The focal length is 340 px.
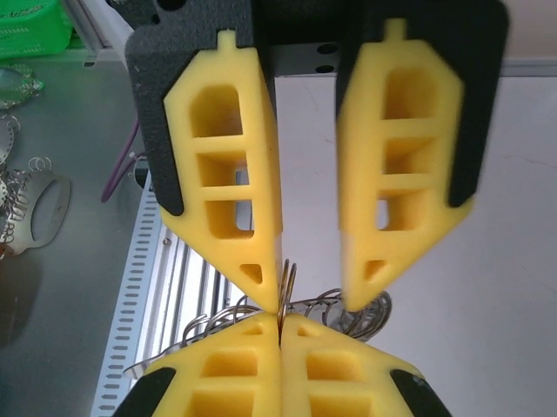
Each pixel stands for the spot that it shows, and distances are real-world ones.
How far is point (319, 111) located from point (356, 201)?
551 millimetres

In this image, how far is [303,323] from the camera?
3.28 inches

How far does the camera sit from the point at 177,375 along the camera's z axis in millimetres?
61

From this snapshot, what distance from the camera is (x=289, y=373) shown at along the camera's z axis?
0.062 meters

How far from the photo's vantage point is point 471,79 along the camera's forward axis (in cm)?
6.5

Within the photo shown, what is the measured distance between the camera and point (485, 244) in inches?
18.74

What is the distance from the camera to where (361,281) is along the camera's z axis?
0.267 ft

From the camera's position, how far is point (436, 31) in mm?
62

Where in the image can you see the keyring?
[288, 276]

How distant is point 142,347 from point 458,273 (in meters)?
0.424

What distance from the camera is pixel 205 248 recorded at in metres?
0.081

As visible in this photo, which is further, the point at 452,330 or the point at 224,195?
the point at 452,330

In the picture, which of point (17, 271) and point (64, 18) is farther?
point (64, 18)

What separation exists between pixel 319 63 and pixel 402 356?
1.317 feet

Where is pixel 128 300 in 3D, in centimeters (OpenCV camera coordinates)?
(-19.8, 12.2, 45.3)

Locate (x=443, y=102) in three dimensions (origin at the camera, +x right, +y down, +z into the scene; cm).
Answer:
(3.3, -2.1, 6.7)

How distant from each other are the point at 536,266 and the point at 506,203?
0.319 feet

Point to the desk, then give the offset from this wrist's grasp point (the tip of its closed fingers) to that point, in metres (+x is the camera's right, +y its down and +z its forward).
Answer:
[492, 287], offset (0.284, 0.071, 0.355)

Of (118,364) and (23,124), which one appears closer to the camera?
(118,364)
